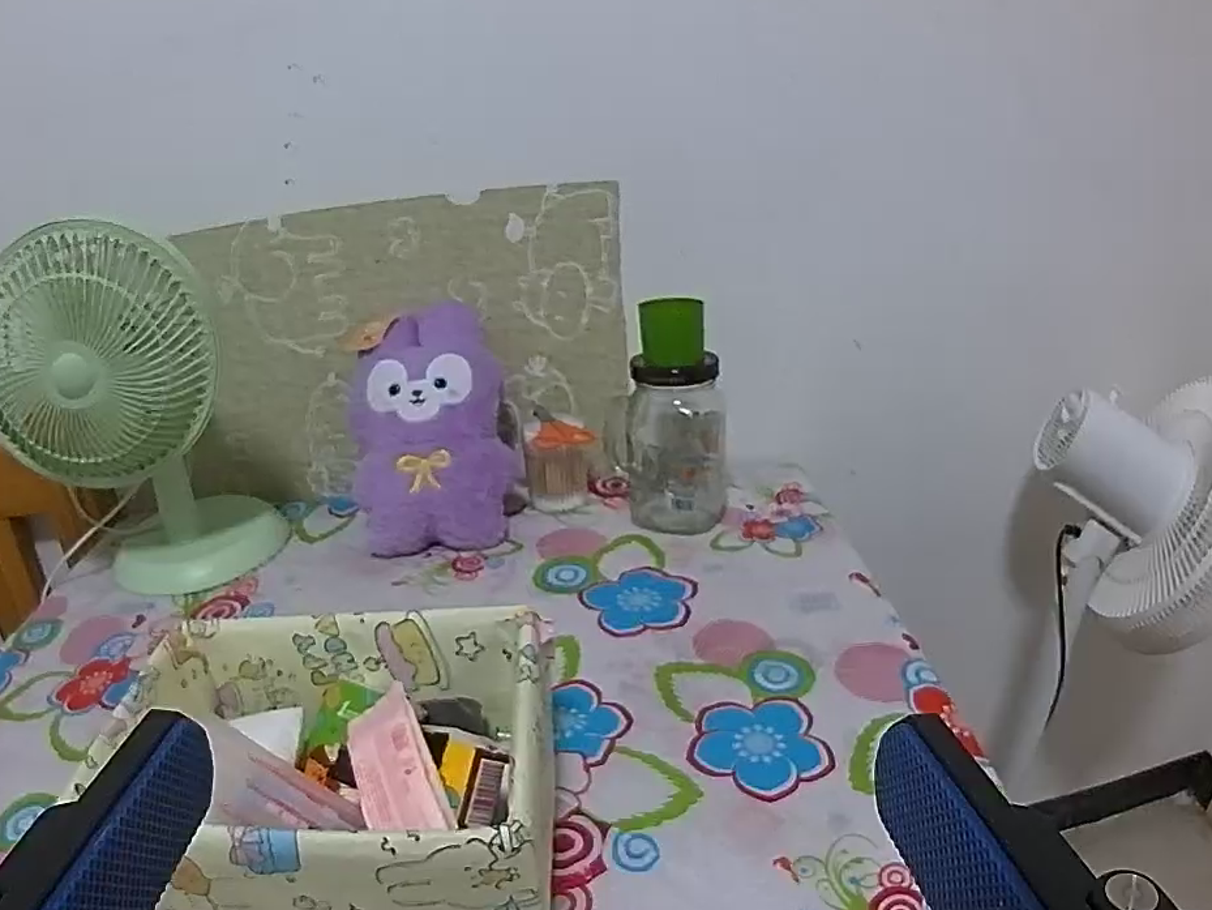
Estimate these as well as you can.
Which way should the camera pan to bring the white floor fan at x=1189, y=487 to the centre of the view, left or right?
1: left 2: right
2
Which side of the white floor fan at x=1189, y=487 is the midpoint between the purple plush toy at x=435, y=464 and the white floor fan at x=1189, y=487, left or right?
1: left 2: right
1
